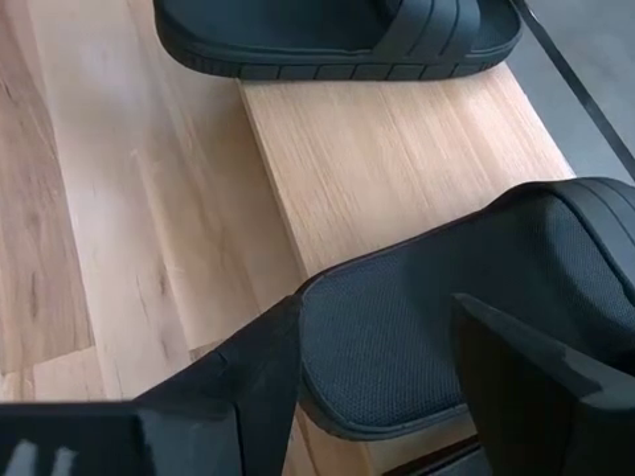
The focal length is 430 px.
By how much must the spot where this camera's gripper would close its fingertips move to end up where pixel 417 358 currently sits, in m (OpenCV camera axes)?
(0.025, 0.032, 0.070)

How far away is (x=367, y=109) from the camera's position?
10.70 inches

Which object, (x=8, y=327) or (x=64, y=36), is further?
(x=64, y=36)

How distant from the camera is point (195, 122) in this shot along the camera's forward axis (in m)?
0.302

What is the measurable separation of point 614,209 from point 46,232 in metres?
0.305

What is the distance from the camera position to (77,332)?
236 mm

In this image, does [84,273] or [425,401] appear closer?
[425,401]

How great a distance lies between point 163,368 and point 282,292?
77mm

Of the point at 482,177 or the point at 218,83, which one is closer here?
the point at 482,177

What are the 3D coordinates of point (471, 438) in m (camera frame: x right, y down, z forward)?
(0.067, 0.087, 0.181)

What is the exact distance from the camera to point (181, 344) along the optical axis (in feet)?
0.792

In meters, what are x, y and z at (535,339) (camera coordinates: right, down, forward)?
(0.040, 0.019, 0.077)

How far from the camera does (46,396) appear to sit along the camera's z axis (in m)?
0.222

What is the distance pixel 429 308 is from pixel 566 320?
0.070 meters

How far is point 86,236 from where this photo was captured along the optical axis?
25.8 cm

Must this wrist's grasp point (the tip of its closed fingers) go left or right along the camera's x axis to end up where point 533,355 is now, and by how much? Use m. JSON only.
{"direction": "right", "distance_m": 0.019}

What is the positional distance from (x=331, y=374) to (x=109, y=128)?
0.225 metres

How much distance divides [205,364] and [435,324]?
0.137 metres

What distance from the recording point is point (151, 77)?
31.2 cm

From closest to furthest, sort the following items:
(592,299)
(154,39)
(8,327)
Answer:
(592,299) < (8,327) < (154,39)

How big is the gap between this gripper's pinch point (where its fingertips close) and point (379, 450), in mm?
102

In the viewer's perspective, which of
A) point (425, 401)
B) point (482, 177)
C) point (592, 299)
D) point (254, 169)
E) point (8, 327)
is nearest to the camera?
point (425, 401)

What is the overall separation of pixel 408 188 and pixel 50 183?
0.216 m

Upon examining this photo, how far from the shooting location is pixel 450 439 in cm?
18.4

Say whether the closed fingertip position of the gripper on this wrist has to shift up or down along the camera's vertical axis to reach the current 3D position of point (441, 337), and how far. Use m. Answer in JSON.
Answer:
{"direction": "down", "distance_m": 0.025}

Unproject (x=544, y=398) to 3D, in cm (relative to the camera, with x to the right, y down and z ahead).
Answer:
(3.5, 2.5, 6.3)

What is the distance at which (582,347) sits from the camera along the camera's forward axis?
0.636 ft
